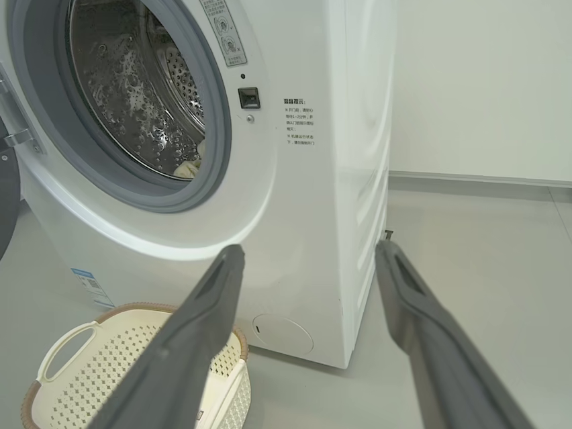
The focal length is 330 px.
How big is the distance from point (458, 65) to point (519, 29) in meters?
0.145

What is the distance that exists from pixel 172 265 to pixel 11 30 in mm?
383

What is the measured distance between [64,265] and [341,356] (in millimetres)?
859

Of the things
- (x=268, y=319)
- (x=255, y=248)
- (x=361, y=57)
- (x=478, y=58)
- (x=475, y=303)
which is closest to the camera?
(x=361, y=57)

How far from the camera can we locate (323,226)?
0.394 m

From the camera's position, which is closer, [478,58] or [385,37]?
[385,37]

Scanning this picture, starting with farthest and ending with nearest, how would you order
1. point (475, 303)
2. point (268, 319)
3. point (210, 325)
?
point (475, 303), point (268, 319), point (210, 325)

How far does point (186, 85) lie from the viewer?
28.71 inches

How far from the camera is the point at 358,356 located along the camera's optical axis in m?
0.604

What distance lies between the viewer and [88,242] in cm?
63.3

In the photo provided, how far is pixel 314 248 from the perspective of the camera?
42.0 centimetres

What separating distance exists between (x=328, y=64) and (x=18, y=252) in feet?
3.999

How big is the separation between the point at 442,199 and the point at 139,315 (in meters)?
0.872

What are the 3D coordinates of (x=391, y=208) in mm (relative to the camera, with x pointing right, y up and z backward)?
(325, 17, -1001)

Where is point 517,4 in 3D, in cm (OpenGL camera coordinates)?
(52.2, 47.5, -69.1)

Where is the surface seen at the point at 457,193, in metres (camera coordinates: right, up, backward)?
(0.544, 0.065, -1.018)

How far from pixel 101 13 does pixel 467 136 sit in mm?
887

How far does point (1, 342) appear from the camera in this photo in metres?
0.777

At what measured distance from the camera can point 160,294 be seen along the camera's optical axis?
63.9 centimetres

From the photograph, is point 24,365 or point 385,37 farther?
point 24,365

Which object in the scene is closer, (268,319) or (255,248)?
(255,248)

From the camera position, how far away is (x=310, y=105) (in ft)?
1.039

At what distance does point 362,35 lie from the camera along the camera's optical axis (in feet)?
1.200
